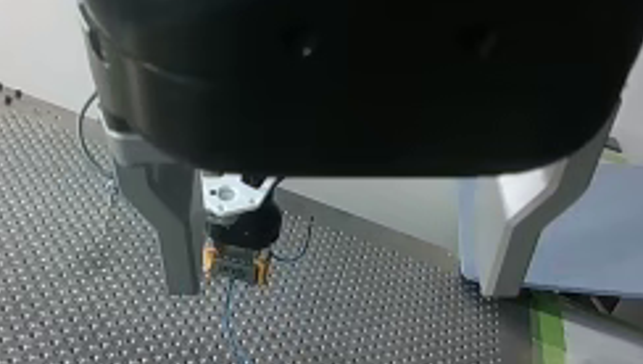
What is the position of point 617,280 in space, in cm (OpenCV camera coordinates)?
(38.4, 12.9, 105.5)

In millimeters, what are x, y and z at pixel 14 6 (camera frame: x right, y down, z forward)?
(-602, -343, 1573)

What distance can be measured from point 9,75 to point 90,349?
1077 mm

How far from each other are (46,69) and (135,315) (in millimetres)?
978

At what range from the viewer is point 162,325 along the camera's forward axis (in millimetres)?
796

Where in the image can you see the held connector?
(238, 262)

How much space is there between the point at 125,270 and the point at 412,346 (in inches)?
13.07

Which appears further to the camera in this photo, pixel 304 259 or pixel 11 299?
pixel 304 259

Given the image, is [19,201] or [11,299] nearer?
[11,299]

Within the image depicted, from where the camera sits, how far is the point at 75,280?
0.815 meters

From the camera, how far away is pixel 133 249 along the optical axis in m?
0.897

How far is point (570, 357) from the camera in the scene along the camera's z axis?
3.246 feet

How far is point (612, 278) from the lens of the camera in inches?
41.91

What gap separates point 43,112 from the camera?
1123 mm

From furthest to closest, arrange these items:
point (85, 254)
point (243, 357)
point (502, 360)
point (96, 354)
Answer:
point (502, 360) > point (85, 254) > point (243, 357) > point (96, 354)

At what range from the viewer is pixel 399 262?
1.059 metres

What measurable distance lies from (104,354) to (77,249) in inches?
6.72

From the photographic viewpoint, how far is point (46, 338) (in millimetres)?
728
